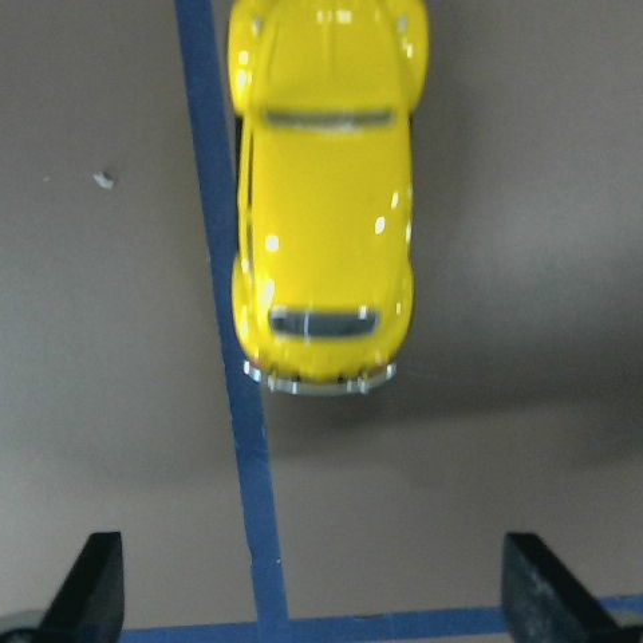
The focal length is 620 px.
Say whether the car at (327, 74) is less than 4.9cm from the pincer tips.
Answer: no
